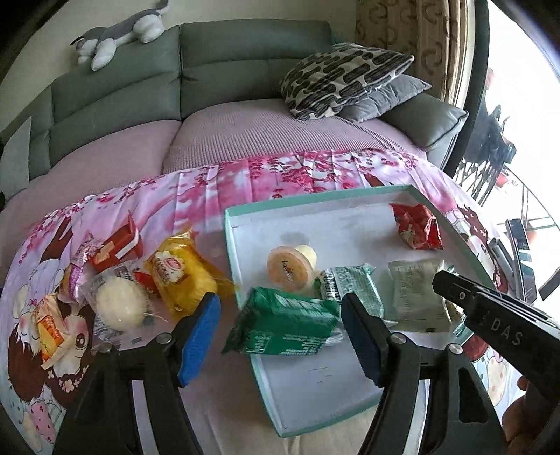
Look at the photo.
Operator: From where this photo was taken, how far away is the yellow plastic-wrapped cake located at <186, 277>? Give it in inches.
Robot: Approximately 6.5 inches
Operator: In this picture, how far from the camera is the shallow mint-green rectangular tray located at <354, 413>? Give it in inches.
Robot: Approximately 4.7 inches
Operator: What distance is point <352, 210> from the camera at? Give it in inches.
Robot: Approximately 11.2 inches
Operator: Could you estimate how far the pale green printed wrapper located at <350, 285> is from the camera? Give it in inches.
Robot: Approximately 6.9 inches
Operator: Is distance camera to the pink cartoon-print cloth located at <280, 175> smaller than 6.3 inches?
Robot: Nope
